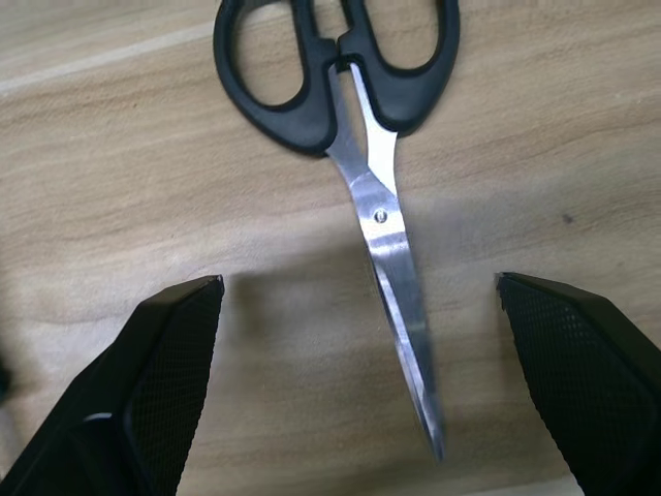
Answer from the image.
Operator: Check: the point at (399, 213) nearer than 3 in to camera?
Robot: nope
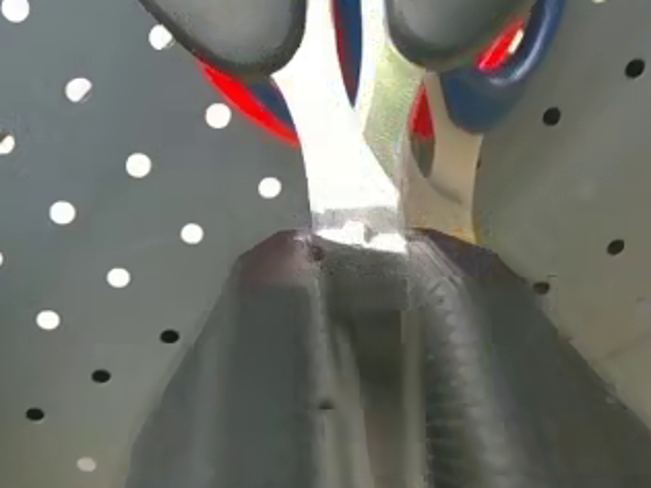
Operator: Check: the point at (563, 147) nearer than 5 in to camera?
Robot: nope
